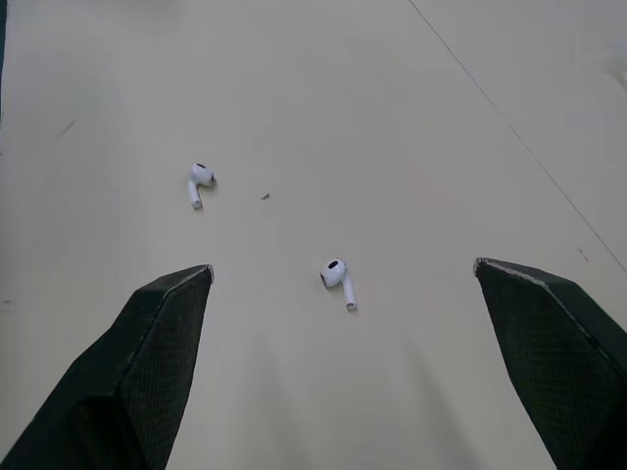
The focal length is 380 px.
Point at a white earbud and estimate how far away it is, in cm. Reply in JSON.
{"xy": [203, 176], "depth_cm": 24.3}
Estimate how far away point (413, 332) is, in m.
0.211
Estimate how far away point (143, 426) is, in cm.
6.2
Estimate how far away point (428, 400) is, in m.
0.191
